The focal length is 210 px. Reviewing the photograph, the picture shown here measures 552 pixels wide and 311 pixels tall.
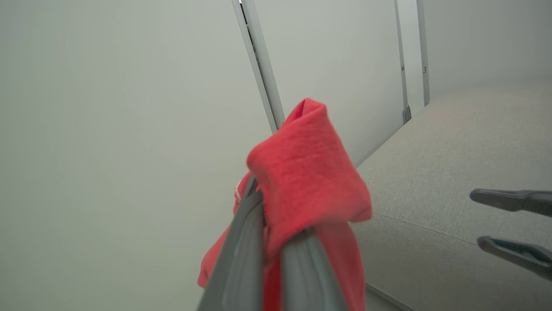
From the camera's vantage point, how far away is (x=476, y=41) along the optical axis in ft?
3.384

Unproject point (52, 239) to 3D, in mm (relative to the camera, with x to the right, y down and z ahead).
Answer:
(-454, 186, 399)

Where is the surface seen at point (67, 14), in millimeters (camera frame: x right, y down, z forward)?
(-409, -261, 384)

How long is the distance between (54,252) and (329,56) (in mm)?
1040

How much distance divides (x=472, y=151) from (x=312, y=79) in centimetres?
55.9

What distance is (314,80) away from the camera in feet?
2.792

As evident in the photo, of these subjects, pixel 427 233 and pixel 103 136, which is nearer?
pixel 427 233

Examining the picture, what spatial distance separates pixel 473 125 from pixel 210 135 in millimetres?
771

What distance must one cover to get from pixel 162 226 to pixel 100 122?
28.9 centimetres

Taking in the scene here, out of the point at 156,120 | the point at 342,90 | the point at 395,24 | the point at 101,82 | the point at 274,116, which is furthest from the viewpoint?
the point at 395,24

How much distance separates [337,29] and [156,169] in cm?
89.9

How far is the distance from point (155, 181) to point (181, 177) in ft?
0.203

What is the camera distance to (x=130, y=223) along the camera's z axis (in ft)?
1.606

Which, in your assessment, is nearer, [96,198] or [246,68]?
[96,198]

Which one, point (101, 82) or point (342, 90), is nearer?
point (101, 82)

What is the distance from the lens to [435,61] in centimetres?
122.7

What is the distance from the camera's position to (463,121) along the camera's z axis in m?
0.646

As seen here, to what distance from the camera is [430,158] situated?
53.0 centimetres

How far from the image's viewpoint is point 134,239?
1.630 feet

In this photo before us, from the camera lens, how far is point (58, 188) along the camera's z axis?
40.1 cm

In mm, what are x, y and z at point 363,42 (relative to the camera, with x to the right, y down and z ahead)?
(441, -531, 1054)

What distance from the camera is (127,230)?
19.14 inches

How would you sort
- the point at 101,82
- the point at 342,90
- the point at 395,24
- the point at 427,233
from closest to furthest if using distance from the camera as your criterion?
the point at 427,233 < the point at 101,82 < the point at 342,90 < the point at 395,24
